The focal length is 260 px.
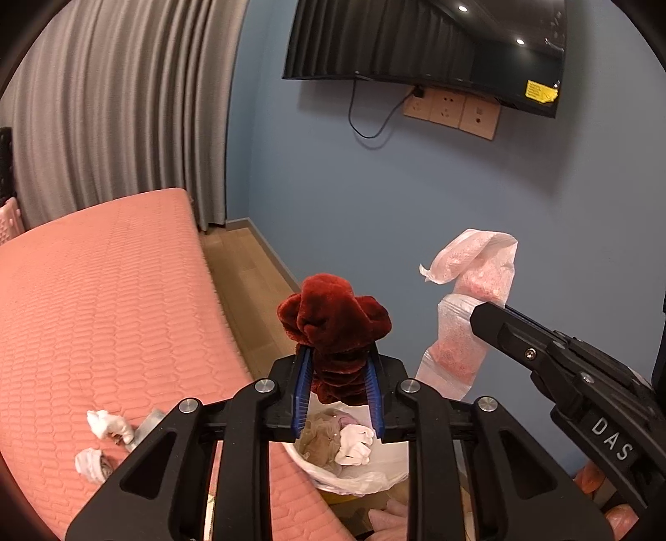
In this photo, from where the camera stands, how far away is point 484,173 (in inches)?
17.16

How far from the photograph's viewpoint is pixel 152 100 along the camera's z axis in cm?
87.6

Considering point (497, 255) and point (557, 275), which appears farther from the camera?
point (557, 275)

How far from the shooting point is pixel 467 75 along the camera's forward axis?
1.032ft

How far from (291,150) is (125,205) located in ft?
2.57

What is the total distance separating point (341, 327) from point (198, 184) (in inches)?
64.48

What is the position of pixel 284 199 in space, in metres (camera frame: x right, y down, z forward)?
(-0.256, -0.353, 1.197)

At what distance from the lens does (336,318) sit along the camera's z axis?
99 millimetres

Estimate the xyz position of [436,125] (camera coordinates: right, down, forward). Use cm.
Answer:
(22.8, -33.5, 48.8)

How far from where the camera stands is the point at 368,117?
0.64 m

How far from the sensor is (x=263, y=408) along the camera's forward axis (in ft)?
0.23

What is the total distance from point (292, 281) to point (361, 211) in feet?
2.14

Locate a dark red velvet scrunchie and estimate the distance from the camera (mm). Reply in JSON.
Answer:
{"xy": [333, 316], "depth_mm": 99}

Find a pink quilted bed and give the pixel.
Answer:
(104, 312)

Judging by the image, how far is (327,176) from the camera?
87.5 cm

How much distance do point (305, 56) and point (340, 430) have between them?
3.579 ft

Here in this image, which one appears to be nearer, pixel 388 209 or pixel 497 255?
pixel 497 255

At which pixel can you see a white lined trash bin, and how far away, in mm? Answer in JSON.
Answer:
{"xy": [358, 479], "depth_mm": 263}

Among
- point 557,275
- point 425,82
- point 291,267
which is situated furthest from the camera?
point 291,267

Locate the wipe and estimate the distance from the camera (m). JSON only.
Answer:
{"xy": [470, 300], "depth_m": 0.124}

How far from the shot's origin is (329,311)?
0.324 ft
